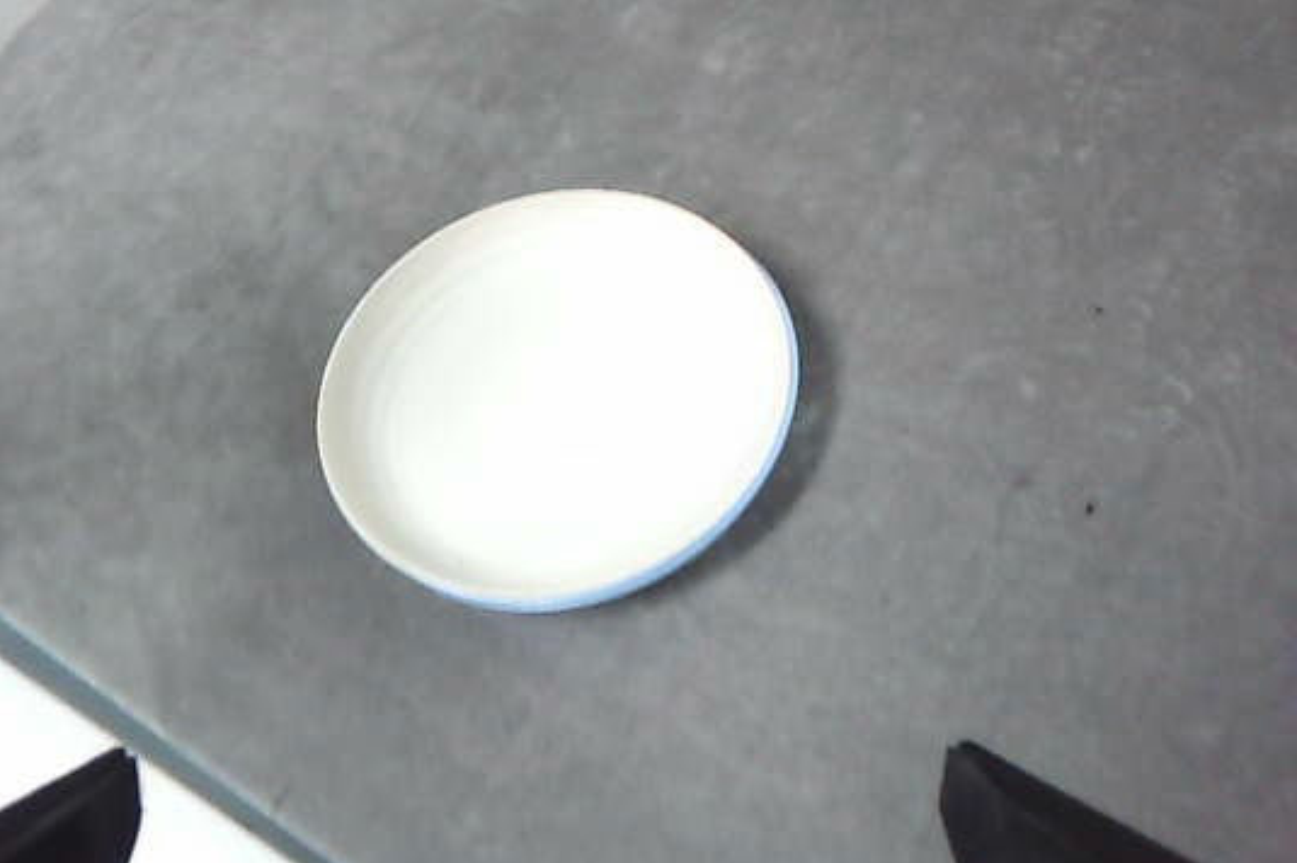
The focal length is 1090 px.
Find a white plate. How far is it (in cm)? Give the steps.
Pixel: (556, 401)
Edge pixels: (393, 563), (722, 234)
Apparent span = sqrt((722 - 393)**2 + (563 - 234)**2) = 465 px
Physical span ~ 19.7 cm
Depth = focal length * physical span / apparent span = 1090 * 19.7 / 465 = 46.2 cm
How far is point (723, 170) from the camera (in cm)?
52.3
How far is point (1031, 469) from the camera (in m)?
0.41
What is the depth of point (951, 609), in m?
0.40
